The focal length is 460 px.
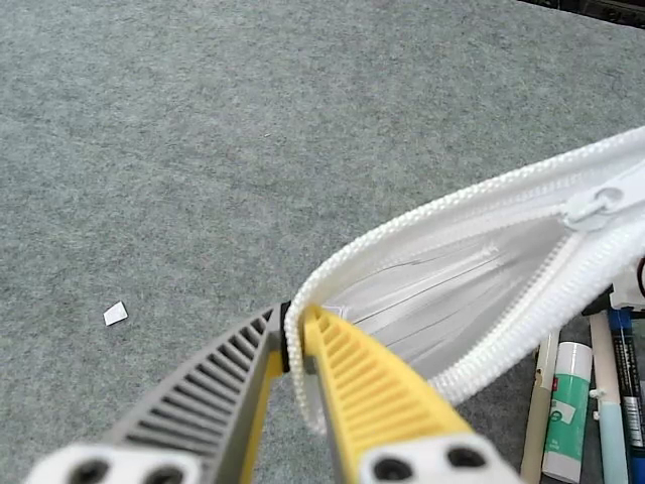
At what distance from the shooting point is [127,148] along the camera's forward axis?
369 millimetres

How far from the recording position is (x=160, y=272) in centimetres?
32.8

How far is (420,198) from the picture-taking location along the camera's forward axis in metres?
0.354

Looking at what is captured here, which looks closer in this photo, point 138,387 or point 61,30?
point 138,387

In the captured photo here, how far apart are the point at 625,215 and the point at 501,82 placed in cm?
31.5

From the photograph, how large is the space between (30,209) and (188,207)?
0.119 metres

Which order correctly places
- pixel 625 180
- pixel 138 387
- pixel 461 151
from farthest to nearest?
1. pixel 461 151
2. pixel 138 387
3. pixel 625 180

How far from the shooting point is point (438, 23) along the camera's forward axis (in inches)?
16.91

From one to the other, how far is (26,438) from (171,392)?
262 millimetres

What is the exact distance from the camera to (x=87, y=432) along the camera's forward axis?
0.941 ft

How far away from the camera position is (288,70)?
405 millimetres

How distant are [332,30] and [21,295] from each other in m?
0.337

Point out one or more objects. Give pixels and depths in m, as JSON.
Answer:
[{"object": "small white scrap", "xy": [116, 315], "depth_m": 0.316}]

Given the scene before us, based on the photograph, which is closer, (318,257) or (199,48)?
(318,257)

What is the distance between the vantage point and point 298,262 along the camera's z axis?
1.087ft

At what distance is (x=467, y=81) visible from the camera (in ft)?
1.320

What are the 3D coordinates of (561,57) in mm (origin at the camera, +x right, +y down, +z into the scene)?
(226, -162, 414)

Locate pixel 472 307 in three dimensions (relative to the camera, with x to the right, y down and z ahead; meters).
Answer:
(0.052, 0.023, 0.149)
